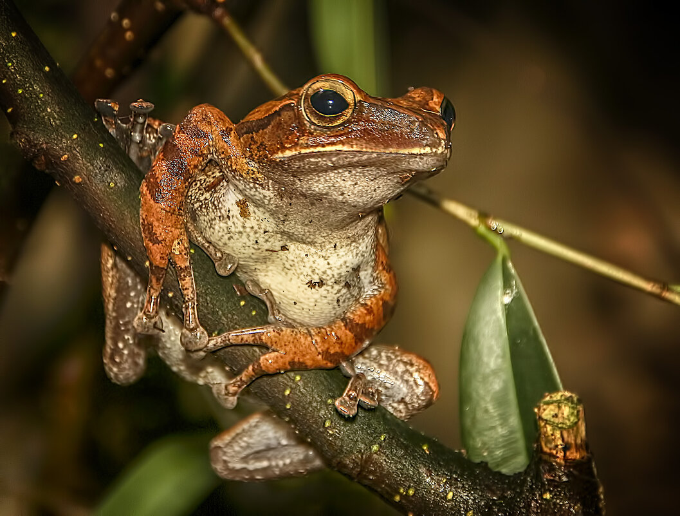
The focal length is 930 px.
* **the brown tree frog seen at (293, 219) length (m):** 0.067
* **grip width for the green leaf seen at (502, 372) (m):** 0.017
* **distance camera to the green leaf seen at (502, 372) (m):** 0.168
